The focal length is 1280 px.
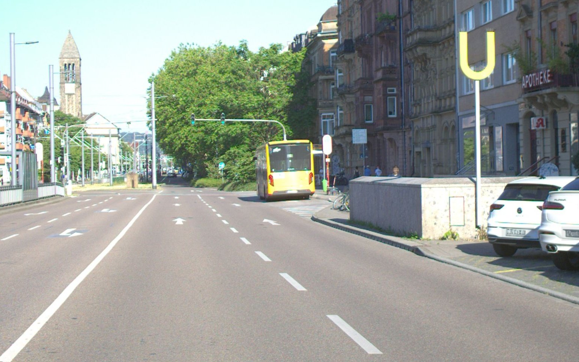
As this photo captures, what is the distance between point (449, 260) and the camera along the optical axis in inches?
899

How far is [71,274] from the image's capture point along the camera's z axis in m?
19.5

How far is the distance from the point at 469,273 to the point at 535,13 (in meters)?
40.6

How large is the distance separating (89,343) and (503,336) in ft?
12.7

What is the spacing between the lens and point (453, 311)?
1431cm

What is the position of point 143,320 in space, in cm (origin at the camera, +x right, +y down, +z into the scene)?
(-151, 144, 1328)

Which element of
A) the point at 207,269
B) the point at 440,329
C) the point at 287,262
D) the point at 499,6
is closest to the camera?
the point at 440,329

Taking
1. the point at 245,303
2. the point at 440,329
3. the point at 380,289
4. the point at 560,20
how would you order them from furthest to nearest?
the point at 560,20, the point at 380,289, the point at 245,303, the point at 440,329

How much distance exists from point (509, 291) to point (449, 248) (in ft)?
26.5

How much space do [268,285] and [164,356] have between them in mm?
6969

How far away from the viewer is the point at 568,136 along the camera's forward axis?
5583 cm

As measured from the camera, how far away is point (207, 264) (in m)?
21.5

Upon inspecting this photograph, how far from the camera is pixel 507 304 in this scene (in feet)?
49.8

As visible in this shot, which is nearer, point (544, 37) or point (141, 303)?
point (141, 303)

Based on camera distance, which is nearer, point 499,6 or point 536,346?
point 536,346

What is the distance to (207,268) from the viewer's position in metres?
20.5

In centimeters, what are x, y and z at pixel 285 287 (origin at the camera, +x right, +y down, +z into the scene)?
(-5, 143, 1736)

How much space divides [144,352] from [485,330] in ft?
11.9

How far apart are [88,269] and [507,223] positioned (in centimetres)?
745

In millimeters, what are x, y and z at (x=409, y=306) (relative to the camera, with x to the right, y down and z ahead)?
(1380, 1429, 14748)

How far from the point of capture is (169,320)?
1321 cm

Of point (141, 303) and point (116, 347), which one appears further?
point (141, 303)

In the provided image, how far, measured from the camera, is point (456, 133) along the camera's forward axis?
256 ft
